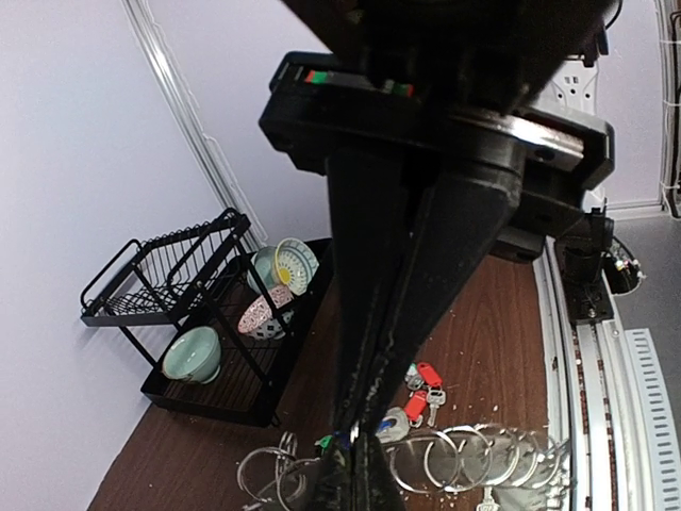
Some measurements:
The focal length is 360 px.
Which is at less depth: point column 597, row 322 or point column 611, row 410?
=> Point column 611, row 410.
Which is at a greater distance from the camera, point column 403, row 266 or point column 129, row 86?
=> Point column 129, row 86.
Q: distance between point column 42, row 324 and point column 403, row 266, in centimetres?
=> Approximately 65.6 centimetres.
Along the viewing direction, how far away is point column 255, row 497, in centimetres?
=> Approximately 39.6 centimetres.
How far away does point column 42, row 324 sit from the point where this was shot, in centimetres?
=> Approximately 44.7 centimetres.
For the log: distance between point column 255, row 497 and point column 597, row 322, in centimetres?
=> Approximately 53.0 centimetres.
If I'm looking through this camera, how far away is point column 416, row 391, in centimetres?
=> Approximately 45.9 centimetres.
